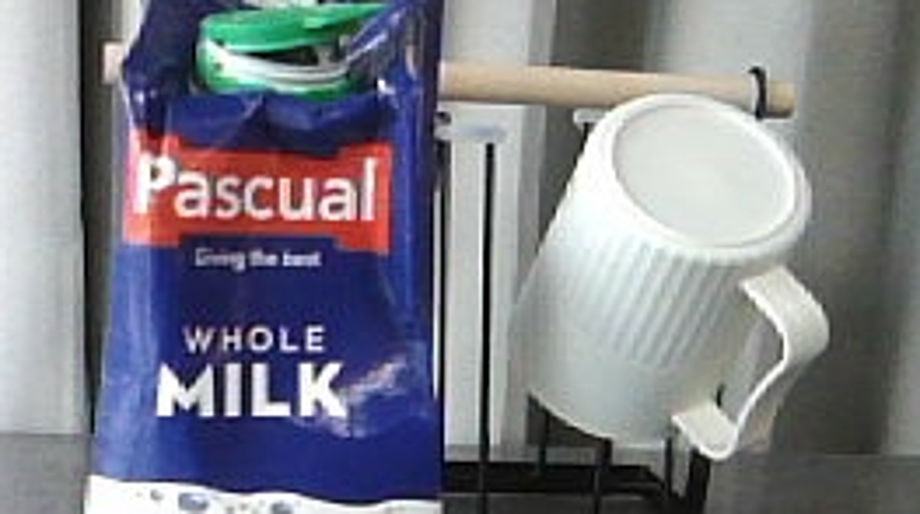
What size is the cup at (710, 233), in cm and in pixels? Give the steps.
Physical span ≈ 11.6 cm
Endpoints: (615, 440), (762, 122)
Span in the image = sqrt((762 - 615)^2 + (440 - 122)^2) = 350 px
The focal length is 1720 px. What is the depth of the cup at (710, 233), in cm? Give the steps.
Depth = focal length * physical span / span in the image = 1720 * 11.6 / 350 = 57.0 cm
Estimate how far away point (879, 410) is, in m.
0.822
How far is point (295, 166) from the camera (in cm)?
31.7
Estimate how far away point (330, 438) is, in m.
0.320
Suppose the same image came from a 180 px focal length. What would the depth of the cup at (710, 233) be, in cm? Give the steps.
Depth = focal length * physical span / span in the image = 180 * 11.6 / 350 = 6.0 cm
